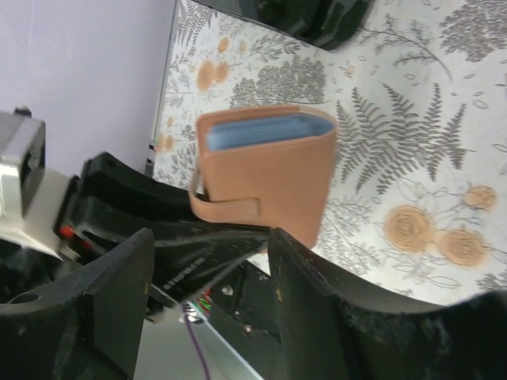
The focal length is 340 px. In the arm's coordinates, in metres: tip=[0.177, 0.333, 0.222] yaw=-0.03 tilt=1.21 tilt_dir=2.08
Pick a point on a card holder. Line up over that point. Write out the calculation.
Card holder: at (264, 180)
Going straight down, the gripper lands at: (427, 224)
Offset right in the picture ≈ -0.017 m
Offset up in the picture ≈ 0.029 m
Picture right, in the arm's axes = (cos(yaw), sin(yaw)) = (cos(-0.03), sin(-0.03)) = (1.000, -0.030)
Picture up, in the arm's axes = (-sin(yaw), cos(yaw)) = (0.030, 1.000)
Move = offset right × picture right + offset up × picture up = -0.017 × (1.000, -0.030) + 0.029 × (0.030, 1.000) = (-0.016, 0.030) m
Goal = tip + move = (0.177, 0.333) + (-0.016, 0.030) = (0.161, 0.363) m
Distance to move = √((-0.016)² + 0.030²) = 0.034 m
Already lined up (within 0.02 m)? 0.034 ≥ 0.02, so no
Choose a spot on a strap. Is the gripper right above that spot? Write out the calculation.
Strap: at (229, 211)
Going straight down, the gripper lands at: (427, 224)
Offset right in the picture ≈ -0.038 m
Offset up in the picture ≈ 0.010 m
Picture right, in the arm's axes = (cos(yaw), sin(yaw)) = (cos(-0.03), sin(-0.03)) = (1.000, -0.030)
Picture up, in the arm's axes = (-sin(yaw), cos(yaw)) = (0.030, 1.000)
Move = offset right × picture right + offset up × picture up = -0.038 × (1.000, -0.030) + 0.010 × (0.030, 1.000) = (-0.038, 0.011) m
Goal = tip + move = (0.177, 0.333) + (-0.038, 0.011) = (0.139, 0.344) m
Distance to move = √((-0.038)² + 0.011²) = 0.040 m
Lined up (within 0.02 m)? 0.040 ≥ 0.02, so no
